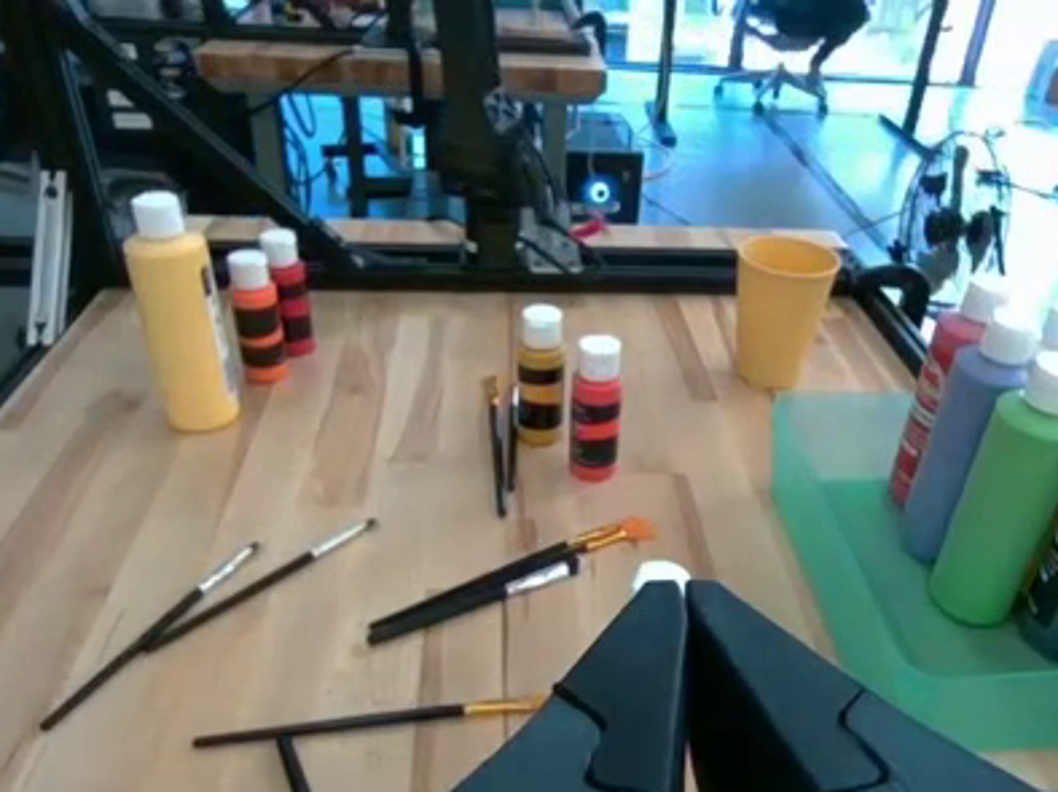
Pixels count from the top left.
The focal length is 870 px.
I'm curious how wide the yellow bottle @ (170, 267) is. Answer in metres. I'd estimate 0.048 m.
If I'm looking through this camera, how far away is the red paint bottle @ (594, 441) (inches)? Maybe 22.8 in.
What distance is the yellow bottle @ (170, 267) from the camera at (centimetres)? Depth: 54.9 cm.
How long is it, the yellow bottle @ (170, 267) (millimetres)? My estimate is 162 mm.
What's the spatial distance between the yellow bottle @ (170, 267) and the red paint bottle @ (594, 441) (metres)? Around 0.293 m.
